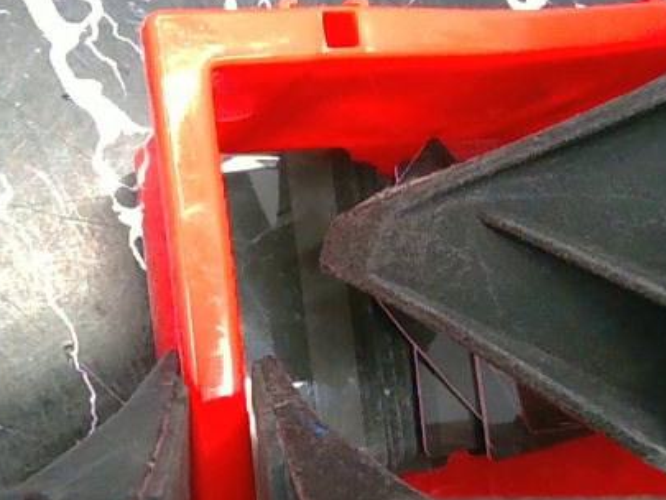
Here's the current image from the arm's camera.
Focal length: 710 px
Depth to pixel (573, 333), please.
13.1 cm
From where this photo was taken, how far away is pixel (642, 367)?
12.5 cm
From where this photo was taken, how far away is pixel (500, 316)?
13.7 cm
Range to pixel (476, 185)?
13.8 cm
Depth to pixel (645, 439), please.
11.6 cm
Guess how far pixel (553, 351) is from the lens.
13.2 cm
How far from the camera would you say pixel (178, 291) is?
11.7 cm
